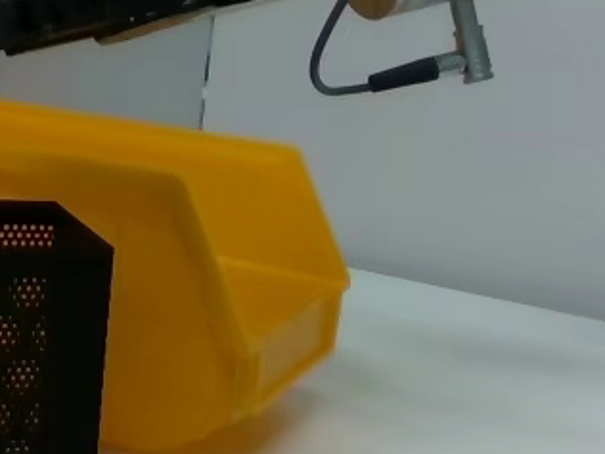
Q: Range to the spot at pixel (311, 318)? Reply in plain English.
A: The spot at pixel (311, 318) sits 52.6 cm from the camera.
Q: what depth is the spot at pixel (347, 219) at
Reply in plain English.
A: The spot at pixel (347, 219) sits 89.2 cm from the camera.
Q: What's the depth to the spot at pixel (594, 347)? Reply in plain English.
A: The camera sees the spot at pixel (594, 347) at a depth of 73.5 cm.
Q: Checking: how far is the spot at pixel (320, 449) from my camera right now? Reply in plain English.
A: The distance from the camera to the spot at pixel (320, 449) is 51.2 cm.
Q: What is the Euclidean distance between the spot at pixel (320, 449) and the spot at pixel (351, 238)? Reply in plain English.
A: The actual distance between the spot at pixel (320, 449) and the spot at pixel (351, 238) is close to 39.2 cm.
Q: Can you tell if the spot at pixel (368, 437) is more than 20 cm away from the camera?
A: yes
